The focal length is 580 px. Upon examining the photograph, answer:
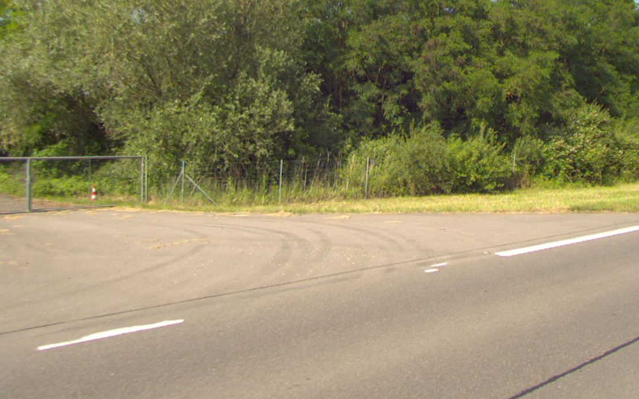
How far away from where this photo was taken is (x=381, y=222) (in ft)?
40.2

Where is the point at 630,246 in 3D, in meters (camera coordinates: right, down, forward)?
(4.71, 0.69, 8.51)

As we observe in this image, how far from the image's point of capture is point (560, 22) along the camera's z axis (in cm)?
2934

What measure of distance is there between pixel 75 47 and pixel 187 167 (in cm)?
597

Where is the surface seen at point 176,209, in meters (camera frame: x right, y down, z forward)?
(-4.30, 0.27, 17.93)

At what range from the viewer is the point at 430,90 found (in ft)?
83.3

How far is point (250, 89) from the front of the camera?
19954 millimetres

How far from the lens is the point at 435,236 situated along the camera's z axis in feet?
32.4

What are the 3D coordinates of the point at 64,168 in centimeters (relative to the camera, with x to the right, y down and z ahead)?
(-1155, -141, 2722)

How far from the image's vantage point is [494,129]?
27.6 metres

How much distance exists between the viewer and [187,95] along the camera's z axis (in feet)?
66.7

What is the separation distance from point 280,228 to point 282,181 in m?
7.88

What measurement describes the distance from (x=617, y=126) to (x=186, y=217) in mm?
23033

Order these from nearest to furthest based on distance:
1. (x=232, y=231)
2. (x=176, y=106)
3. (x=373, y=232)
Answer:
(x=373, y=232) → (x=232, y=231) → (x=176, y=106)

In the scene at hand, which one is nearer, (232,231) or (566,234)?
(566,234)

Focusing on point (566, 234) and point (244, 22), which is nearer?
point (566, 234)

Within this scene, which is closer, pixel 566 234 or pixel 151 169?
pixel 566 234

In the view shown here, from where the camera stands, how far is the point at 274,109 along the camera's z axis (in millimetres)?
20436

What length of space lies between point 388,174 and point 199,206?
760 centimetres

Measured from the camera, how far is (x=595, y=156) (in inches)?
1063

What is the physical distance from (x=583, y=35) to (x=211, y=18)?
21534 mm

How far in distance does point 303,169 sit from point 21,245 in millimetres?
11668

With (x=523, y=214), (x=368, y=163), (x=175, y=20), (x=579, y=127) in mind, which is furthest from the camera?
(x=579, y=127)
